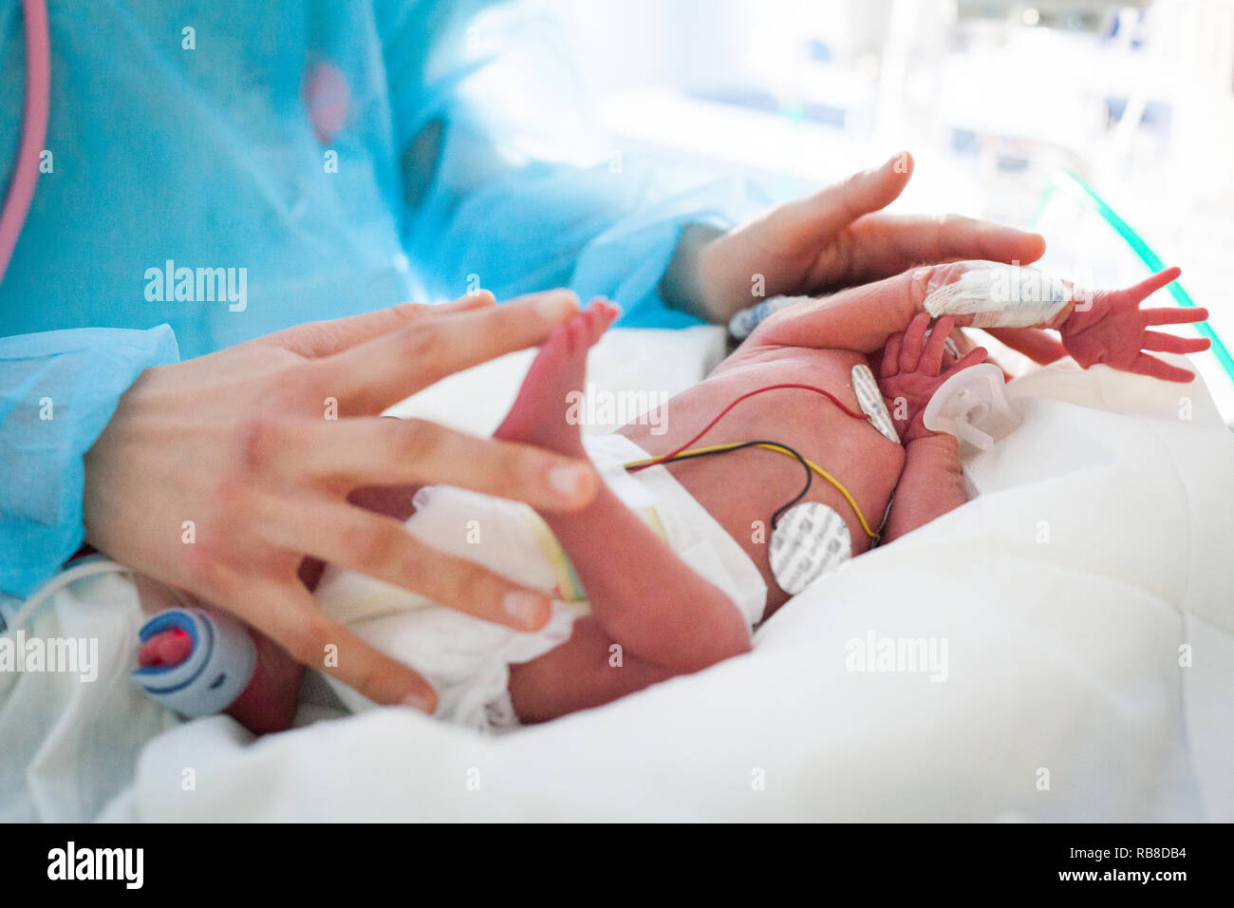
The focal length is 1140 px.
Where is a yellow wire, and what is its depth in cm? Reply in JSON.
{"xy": [770, 448], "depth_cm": 41.3}
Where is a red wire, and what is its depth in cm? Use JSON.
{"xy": [740, 399], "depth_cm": 42.9}
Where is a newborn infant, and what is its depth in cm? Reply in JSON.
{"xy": [699, 500], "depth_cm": 39.2}
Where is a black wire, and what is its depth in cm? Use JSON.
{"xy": [752, 444], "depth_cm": 40.8}
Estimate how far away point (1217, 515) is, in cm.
36.7
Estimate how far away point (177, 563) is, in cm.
32.2
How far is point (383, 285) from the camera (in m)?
0.557
